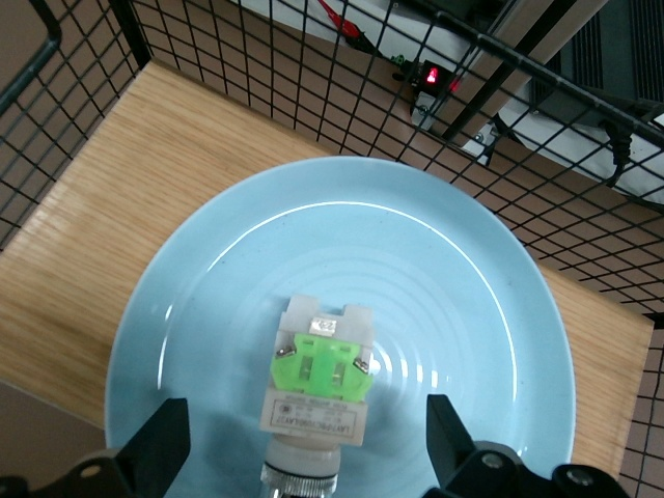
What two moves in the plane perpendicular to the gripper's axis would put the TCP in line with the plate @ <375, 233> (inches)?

1.1 right and 2.7 up

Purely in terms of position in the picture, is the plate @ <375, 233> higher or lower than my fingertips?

higher

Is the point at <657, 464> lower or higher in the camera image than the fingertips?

lower

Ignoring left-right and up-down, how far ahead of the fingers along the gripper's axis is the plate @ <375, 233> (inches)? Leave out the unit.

1.1

